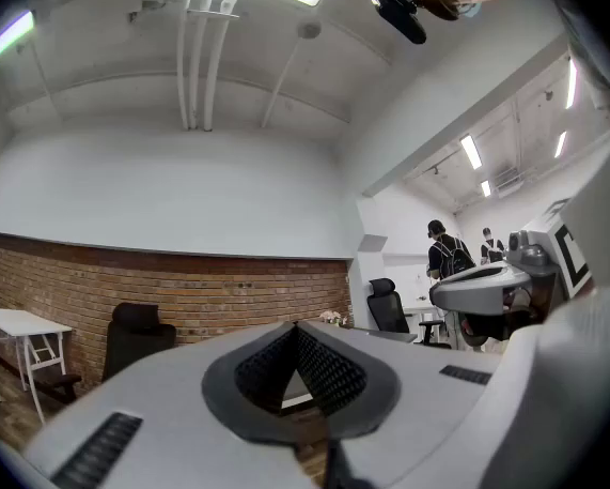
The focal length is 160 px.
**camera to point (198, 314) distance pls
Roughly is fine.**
Around 1.0 m.

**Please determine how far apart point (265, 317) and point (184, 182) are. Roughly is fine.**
Around 1.4 m.

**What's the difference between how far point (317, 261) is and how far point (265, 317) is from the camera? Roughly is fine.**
Around 0.4 m.

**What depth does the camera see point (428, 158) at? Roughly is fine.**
Around 2.5 m.

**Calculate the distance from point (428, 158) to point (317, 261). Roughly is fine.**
Around 3.0 m.

